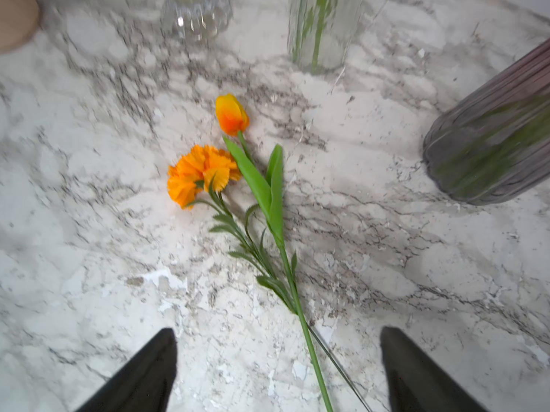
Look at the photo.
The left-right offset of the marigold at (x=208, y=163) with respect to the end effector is 0.064 m left.
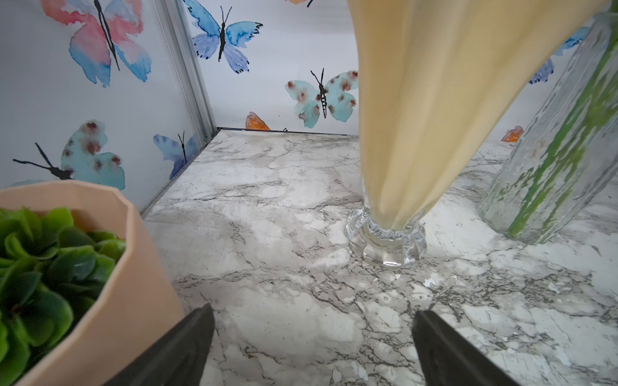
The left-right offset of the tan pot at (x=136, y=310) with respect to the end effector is 0.077 m left.
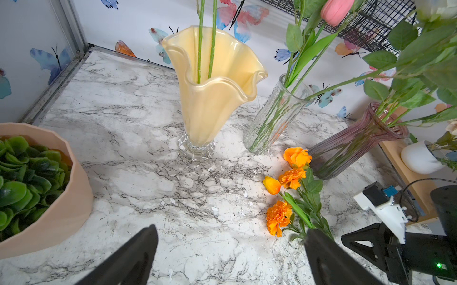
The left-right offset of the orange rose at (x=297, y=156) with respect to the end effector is 0.174 m right.
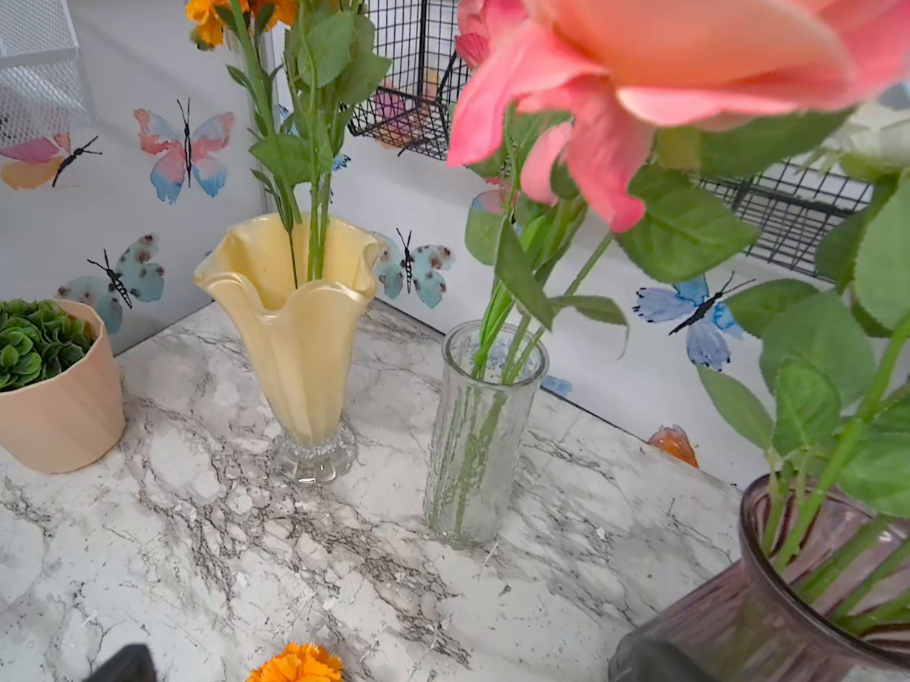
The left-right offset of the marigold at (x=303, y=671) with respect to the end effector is 0.059 m left.
